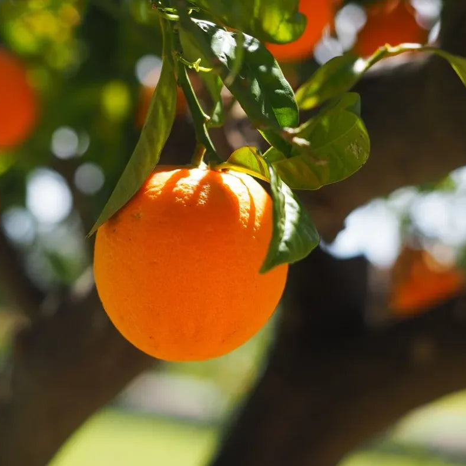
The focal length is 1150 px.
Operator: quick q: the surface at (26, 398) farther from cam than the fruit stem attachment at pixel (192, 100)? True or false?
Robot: True.
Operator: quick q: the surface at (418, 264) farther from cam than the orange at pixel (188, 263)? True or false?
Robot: True.
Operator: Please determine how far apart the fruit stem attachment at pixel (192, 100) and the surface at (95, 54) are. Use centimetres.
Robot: 47.2 cm.
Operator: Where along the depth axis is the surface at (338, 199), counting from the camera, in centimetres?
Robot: 71.5 cm.
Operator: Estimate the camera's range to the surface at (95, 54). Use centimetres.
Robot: 89.2 cm.
